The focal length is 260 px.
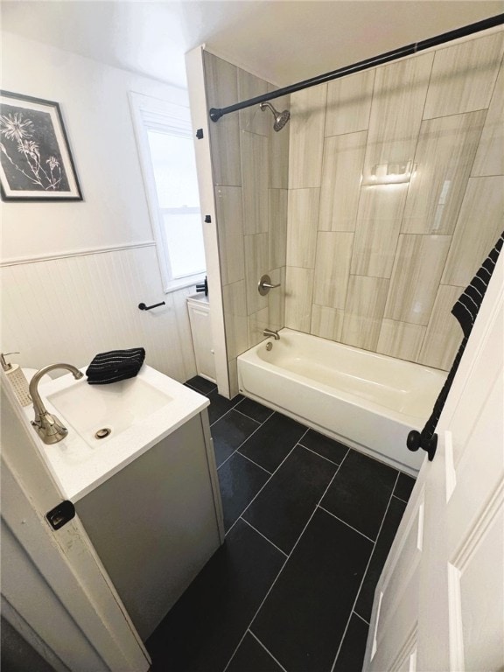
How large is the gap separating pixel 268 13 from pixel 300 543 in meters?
2.51

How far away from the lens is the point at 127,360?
3.79ft

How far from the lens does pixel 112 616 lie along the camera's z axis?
0.70 metres

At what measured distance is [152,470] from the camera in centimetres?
86

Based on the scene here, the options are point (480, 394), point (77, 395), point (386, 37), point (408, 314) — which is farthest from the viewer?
point (408, 314)

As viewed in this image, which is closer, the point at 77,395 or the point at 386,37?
the point at 77,395

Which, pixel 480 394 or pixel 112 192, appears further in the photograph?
pixel 112 192

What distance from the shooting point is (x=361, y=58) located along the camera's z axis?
158 cm

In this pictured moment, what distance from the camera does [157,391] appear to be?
107 centimetres

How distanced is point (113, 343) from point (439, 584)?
201cm

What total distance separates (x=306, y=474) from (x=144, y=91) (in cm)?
271

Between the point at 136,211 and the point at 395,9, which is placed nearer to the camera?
the point at 395,9

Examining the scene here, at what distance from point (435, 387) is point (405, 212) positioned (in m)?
1.26

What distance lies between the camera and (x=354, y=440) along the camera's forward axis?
68.9 inches

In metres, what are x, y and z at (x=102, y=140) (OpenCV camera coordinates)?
(-0.91, -1.19, 1.58)

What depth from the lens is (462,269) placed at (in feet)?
5.50

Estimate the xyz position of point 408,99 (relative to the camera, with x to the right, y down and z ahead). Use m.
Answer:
(0.95, -1.43, 1.57)

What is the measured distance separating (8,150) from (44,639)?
1.86m

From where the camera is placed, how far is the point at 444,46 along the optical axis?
4.64ft

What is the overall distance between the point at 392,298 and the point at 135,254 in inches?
76.9

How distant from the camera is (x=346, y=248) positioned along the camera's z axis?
6.81 ft

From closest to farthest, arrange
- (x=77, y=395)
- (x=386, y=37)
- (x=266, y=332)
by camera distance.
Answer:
1. (x=77, y=395)
2. (x=386, y=37)
3. (x=266, y=332)

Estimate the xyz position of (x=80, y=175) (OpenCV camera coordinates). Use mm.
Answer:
(-1010, -948, 1531)
